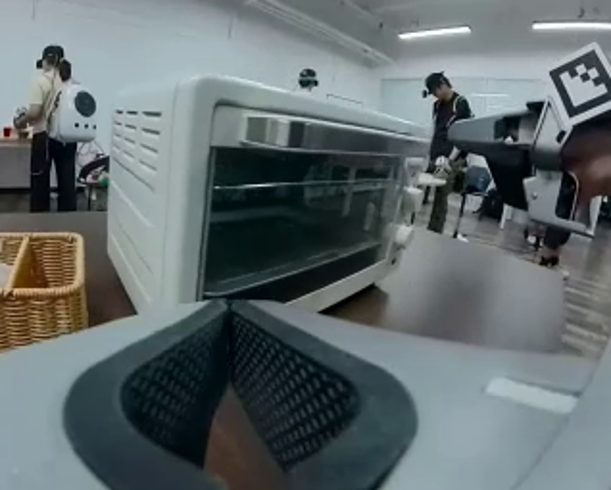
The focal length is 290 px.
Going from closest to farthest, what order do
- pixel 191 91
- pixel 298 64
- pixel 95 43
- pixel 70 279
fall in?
1. pixel 191 91
2. pixel 70 279
3. pixel 95 43
4. pixel 298 64

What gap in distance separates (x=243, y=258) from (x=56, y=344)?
21.6 cm

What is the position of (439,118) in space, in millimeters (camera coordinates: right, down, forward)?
(1305, -1103, 2560)

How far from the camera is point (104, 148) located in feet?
8.921

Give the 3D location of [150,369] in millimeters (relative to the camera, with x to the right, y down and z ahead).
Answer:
(-40, 37, 73)

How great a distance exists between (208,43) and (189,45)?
30.1 cm

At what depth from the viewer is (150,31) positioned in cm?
248.8

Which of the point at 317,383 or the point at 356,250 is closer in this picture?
the point at 317,383

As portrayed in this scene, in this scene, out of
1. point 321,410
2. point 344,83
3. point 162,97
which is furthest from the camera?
point 344,83

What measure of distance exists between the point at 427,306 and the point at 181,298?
15.52 inches

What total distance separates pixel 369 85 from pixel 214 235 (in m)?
6.641

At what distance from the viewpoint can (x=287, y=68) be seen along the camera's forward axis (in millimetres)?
4149

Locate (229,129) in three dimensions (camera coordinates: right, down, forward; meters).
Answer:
(-0.052, -0.080, 0.188)

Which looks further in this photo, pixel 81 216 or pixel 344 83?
pixel 344 83

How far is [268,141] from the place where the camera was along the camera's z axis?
195mm

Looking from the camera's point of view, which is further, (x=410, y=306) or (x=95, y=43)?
(x=95, y=43)

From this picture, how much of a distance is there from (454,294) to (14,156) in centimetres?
372.4

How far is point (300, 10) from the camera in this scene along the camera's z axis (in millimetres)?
3580

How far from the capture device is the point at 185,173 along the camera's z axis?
17.9cm

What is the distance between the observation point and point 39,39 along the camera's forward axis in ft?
5.466

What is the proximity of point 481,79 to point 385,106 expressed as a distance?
6.523 ft

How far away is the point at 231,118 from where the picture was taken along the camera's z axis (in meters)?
0.185

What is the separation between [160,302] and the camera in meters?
0.235
